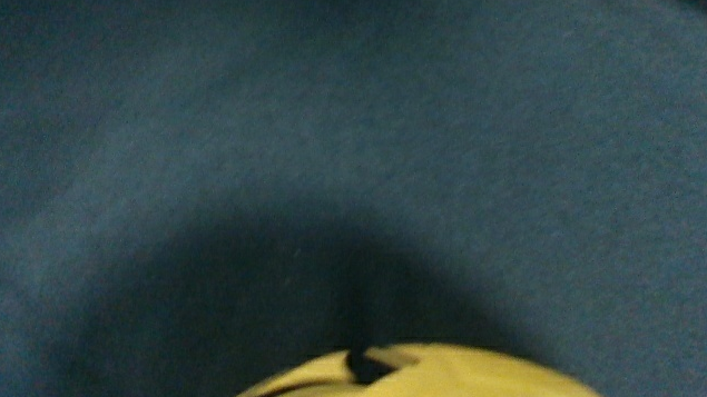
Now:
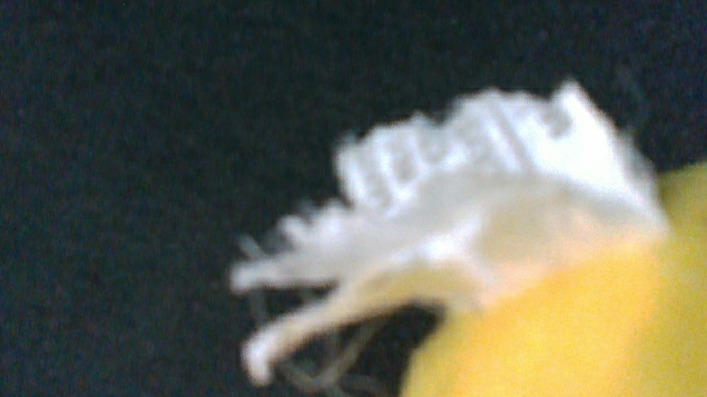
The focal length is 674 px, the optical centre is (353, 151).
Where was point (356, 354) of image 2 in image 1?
out of view
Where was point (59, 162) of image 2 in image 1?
out of view
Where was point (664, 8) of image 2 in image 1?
out of view
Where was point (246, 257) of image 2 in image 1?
out of view
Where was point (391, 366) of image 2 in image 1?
out of view
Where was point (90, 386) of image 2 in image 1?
out of view
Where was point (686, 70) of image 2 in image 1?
out of view
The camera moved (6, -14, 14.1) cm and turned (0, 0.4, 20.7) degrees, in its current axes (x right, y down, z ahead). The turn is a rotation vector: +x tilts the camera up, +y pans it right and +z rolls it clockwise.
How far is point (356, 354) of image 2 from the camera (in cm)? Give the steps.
Match in image 1: out of view, so can't triangulate
Depth by eye ≈ 7.0 cm
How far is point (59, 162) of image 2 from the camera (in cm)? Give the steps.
Match in image 1: out of view, so can't triangulate
Depth by eye ≈ 7.0 cm
